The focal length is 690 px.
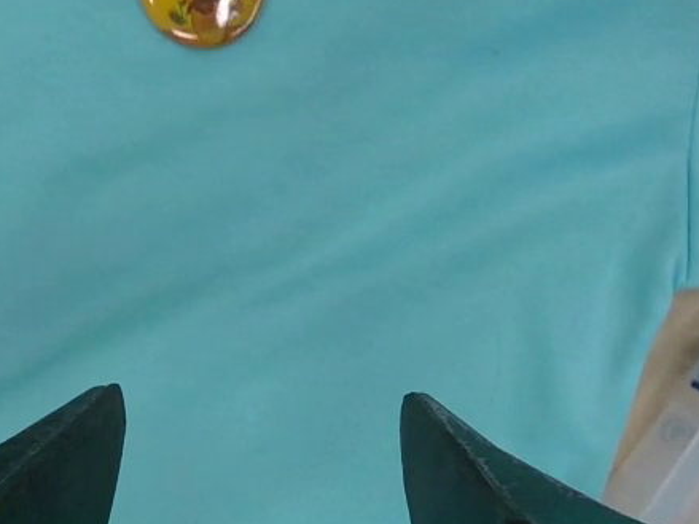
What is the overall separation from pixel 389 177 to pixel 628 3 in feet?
0.353

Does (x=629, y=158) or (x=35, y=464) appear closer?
(x=35, y=464)

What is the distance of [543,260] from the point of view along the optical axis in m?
0.271

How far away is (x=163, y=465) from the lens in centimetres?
25.8

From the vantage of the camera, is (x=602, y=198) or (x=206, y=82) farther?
(x=602, y=198)

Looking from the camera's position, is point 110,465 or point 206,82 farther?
point 206,82

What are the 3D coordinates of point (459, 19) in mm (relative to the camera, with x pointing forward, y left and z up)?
(252, -39, 86)

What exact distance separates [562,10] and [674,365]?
0.484 ft

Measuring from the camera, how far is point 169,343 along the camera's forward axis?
25.2cm

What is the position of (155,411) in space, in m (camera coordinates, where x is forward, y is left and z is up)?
(0.255, 0.074, -0.057)

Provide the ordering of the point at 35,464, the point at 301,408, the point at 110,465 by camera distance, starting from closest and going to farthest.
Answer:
the point at 35,464 < the point at 110,465 < the point at 301,408

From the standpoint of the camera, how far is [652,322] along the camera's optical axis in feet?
0.919

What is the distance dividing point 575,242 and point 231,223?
0.131 metres

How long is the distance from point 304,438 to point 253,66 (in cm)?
14.1

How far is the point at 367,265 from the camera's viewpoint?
26.0 centimetres

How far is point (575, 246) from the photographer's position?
0.272 meters

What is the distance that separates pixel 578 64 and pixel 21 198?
0.682 feet

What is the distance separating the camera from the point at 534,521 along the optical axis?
0.262ft

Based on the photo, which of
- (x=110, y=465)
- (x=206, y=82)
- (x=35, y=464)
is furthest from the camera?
(x=206, y=82)

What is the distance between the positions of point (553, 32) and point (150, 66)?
0.478 ft

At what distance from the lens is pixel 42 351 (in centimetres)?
24.5

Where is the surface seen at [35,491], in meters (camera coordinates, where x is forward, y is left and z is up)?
(0.093, 0.045, -0.032)

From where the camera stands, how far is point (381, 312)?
26.4cm
